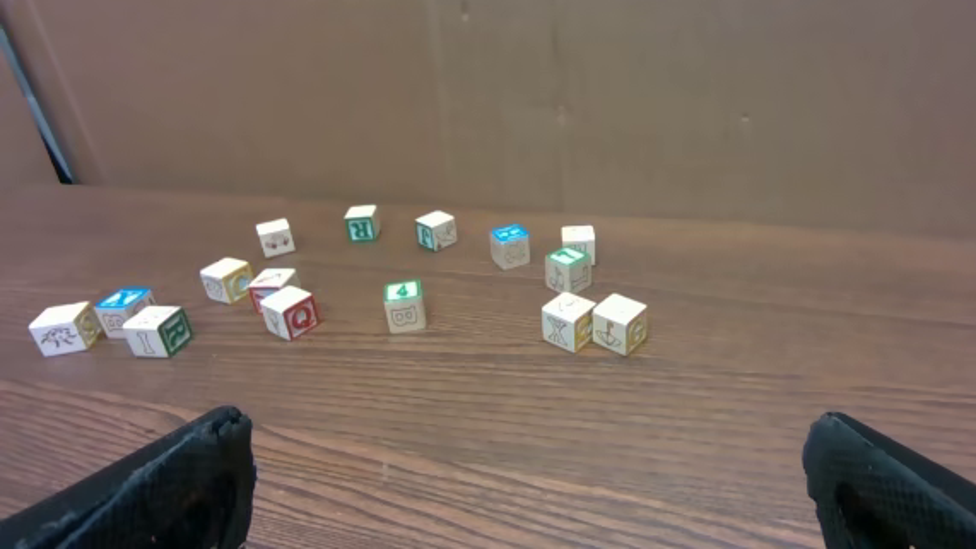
Suppose wrapping paper unrolled sideways across the frame reached the letter cube at x=158, y=329 first and the whitish cube at x=568, y=310 second. Which edge, left or right, did it start at?
left
Holding the letter cube at x=158, y=329 still, which way must the gripper be shifted, right or left as the camera sees it, to end up at the letter cube at x=158, y=329?
left
